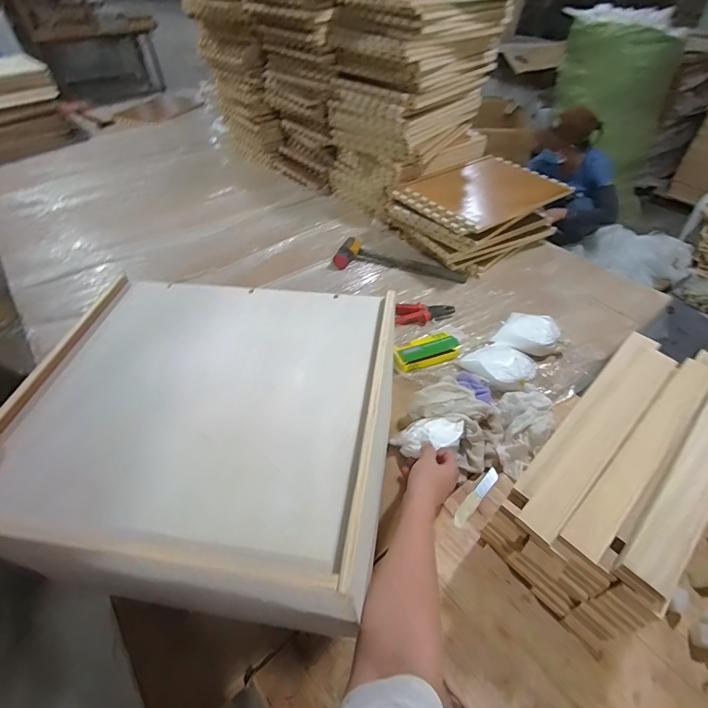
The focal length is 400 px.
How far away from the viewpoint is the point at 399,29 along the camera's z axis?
3.061 feet

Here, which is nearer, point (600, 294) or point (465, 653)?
point (465, 653)

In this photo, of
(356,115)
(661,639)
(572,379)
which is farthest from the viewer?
(356,115)

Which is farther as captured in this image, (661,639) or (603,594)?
(661,639)

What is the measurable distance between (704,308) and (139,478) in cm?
207.4

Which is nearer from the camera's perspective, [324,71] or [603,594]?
[603,594]

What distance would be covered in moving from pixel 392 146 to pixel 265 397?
86.3cm

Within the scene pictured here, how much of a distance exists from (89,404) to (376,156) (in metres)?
0.94

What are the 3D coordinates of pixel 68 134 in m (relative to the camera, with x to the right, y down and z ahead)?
(-1.183, -0.910, 1.663)

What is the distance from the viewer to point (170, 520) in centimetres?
34.5

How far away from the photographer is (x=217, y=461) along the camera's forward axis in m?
0.39

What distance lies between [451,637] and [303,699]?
0.19m

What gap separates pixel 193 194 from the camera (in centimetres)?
150.4

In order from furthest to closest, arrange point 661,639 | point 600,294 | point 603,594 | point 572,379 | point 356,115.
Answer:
point 356,115 > point 600,294 > point 572,379 > point 661,639 > point 603,594

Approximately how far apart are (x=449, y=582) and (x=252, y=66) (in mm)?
1465

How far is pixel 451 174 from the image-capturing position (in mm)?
1112

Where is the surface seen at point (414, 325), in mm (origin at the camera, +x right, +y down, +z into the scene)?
(131, -62, 873)

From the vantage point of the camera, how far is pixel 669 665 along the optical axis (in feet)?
1.52

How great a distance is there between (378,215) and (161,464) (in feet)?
3.15

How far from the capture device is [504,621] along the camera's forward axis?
0.50 m

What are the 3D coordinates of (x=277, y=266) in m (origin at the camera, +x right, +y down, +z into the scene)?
(-0.199, -0.228, 1.043)

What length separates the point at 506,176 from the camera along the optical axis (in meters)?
1.08

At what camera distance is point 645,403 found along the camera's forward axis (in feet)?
1.73
